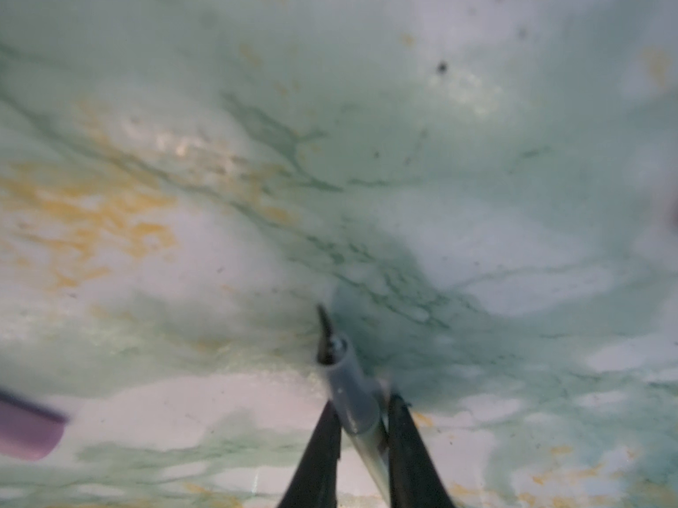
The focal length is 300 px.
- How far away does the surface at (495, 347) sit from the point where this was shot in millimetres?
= 78
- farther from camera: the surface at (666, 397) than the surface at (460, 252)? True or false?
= true
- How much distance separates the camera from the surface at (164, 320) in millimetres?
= 75
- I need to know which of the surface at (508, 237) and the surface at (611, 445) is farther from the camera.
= surface at (611, 445)
